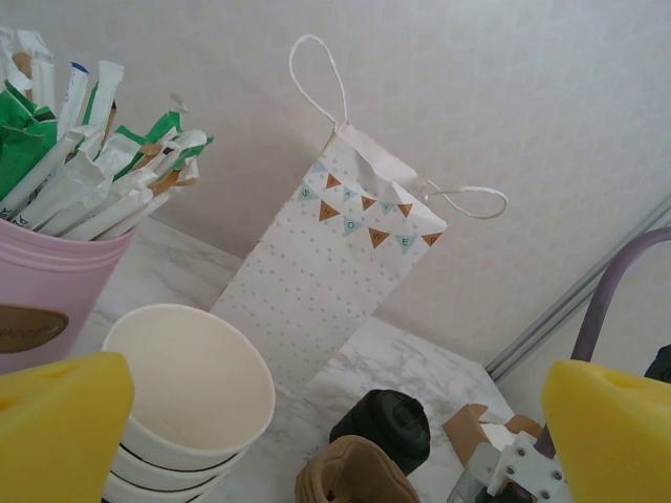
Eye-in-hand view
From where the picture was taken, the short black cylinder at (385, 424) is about 40.9 centimeters away.
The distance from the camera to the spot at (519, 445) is 16.2 centimeters.
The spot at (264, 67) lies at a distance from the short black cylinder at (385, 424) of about 45.0 centimeters.
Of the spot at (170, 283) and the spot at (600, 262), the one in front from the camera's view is the spot at (170, 283).
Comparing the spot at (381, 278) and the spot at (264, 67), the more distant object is the spot at (264, 67).
